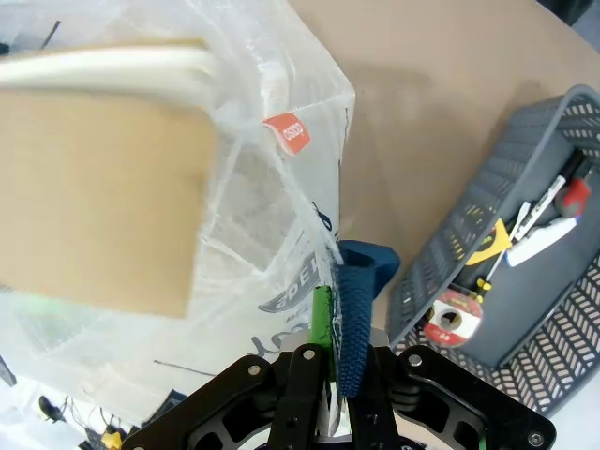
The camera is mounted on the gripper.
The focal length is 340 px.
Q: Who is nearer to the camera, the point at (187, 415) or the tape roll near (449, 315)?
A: the point at (187, 415)
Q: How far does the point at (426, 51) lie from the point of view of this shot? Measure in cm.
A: 30.8 cm
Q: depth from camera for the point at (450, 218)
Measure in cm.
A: 33.5 cm
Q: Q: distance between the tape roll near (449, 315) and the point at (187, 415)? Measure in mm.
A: 336 mm
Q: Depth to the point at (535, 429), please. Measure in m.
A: 0.064 m
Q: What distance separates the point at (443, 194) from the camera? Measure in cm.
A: 35.2 cm
